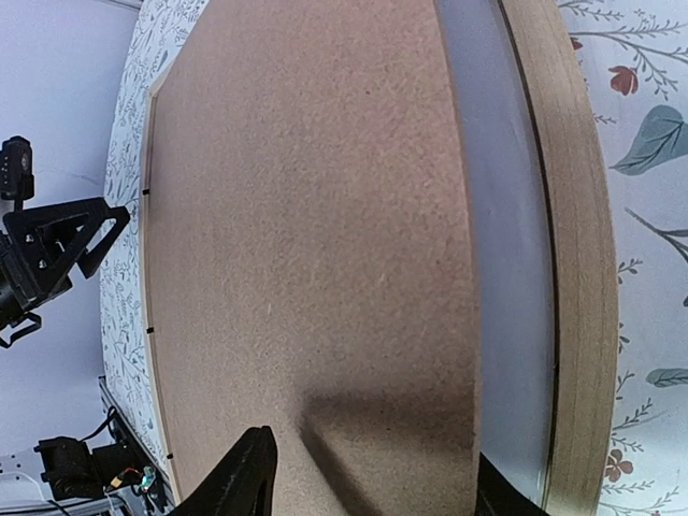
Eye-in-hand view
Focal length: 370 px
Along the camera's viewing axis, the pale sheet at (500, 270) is 116mm out.
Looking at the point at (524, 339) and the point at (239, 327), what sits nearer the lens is the point at (524, 339).
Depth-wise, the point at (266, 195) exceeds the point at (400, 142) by 47mm.
